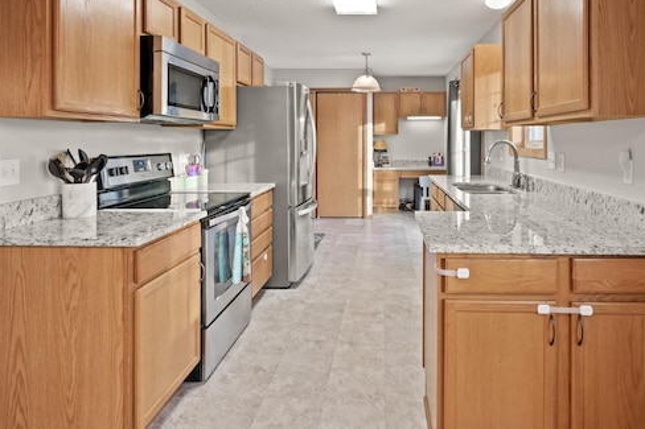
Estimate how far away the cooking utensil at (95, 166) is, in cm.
227.2
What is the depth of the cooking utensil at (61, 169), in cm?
217.4
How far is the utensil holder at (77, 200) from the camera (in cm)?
220.7
